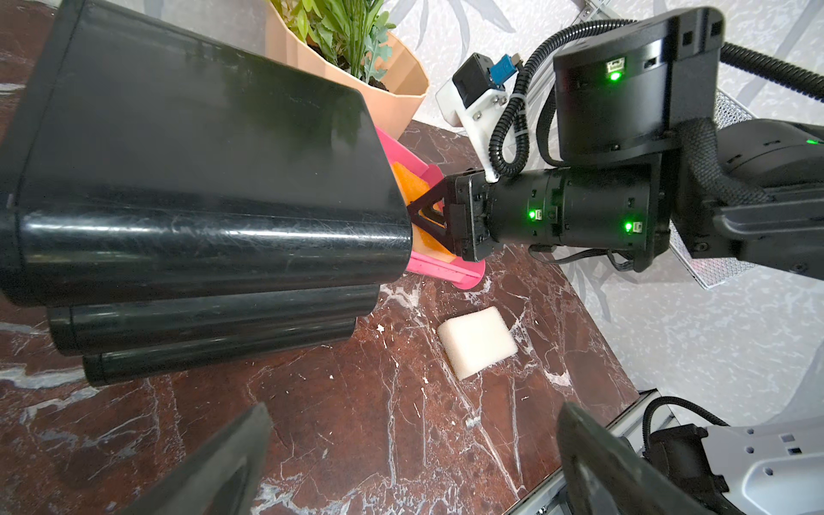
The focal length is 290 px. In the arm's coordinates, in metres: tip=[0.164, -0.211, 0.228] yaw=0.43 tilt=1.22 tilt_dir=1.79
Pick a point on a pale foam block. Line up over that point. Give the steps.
Pale foam block: pixel (477, 341)
Where the gripper would land: (277, 477)
Error right in the picture ≈ 0.215 m
Error up in the picture ≈ 0.148 m
Picture right, in the arm's axes = (cos(yaw), sin(yaw)) = (cos(0.43), sin(0.43)) = (0.909, 0.417)
Picture up, in the arm's axes = (-sin(yaw), cos(yaw)) = (-0.417, 0.909)
Move = error right × picture right + error up × picture up = 0.215 × (0.909, 0.417) + 0.148 × (-0.417, 0.909) = (0.134, 0.224) m
Goal = tip + move = (0.164, -0.211) + (0.134, 0.224) = (0.298, 0.013) m
Length of the move = √(0.134² + 0.224²) = 0.261 m
Lined up to begin with (within 0.02 m)? 0.261 ≥ 0.02, so no
